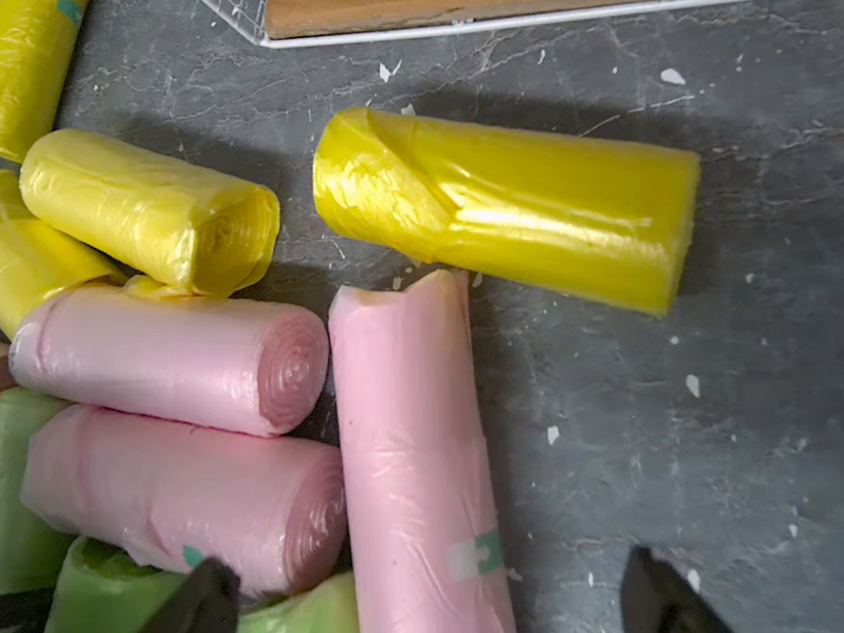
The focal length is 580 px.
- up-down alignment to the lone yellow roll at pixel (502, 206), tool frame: Up: 18 mm
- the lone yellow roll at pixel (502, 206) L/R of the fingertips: Right
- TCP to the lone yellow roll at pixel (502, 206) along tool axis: 109 mm
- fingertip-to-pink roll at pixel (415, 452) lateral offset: Left: 9 mm
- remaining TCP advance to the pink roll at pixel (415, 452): 77 mm
